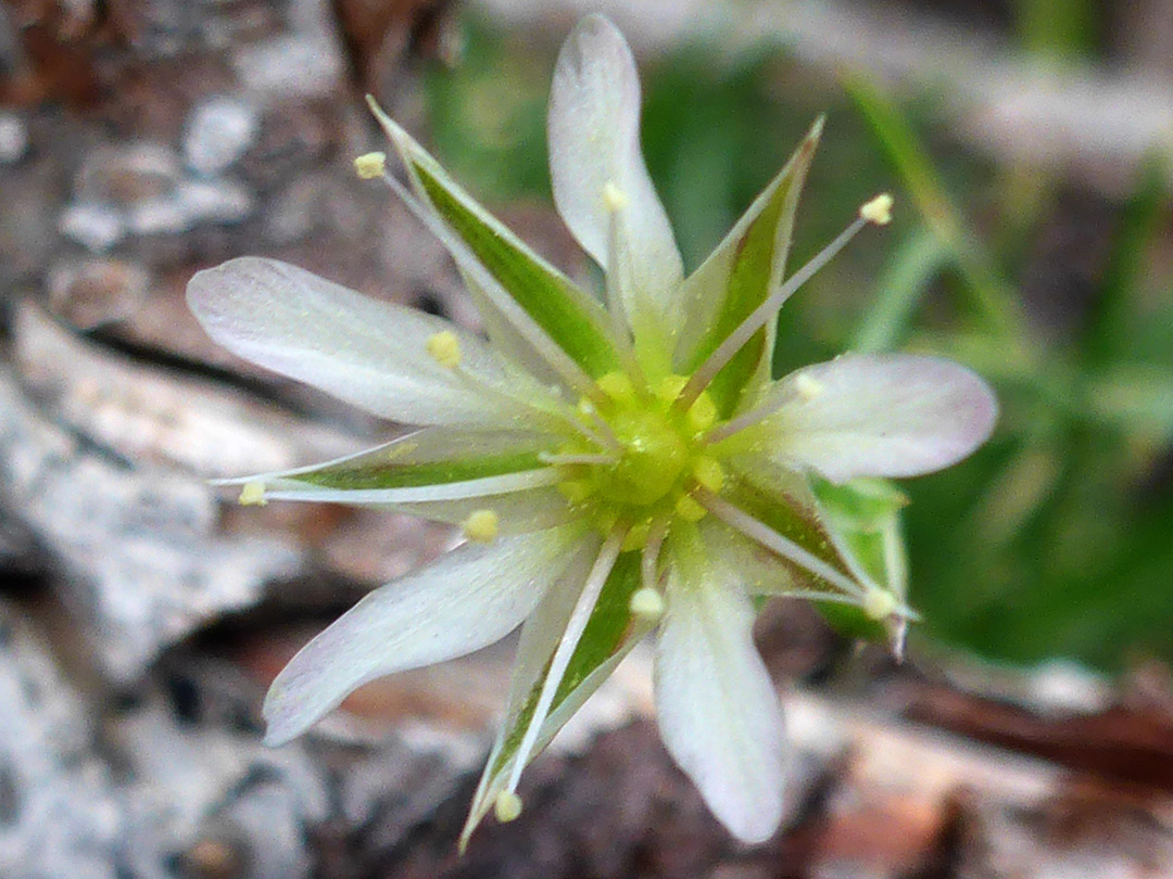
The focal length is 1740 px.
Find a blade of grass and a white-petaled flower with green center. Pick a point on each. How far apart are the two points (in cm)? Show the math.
Blade of grass: pixel (938, 208), depth: about 3.7 cm
White-petaled flower with green center: pixel (604, 450), depth: about 2.5 cm
Difference across the image: about 0.9 cm
Depth difference = 3.7 - 2.5 = 1.2 cm
Total distance = sqrt(difference across the image^2 + depth difference^2) = sqrt(0.9^2 + 1.2^2) = 1.5 cm
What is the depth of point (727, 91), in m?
0.049
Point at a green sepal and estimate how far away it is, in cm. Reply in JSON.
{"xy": [419, 460], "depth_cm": 2.5}
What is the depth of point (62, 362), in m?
0.030
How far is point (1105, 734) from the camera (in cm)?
3.1
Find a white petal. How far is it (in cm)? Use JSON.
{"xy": [345, 343], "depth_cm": 2.4}
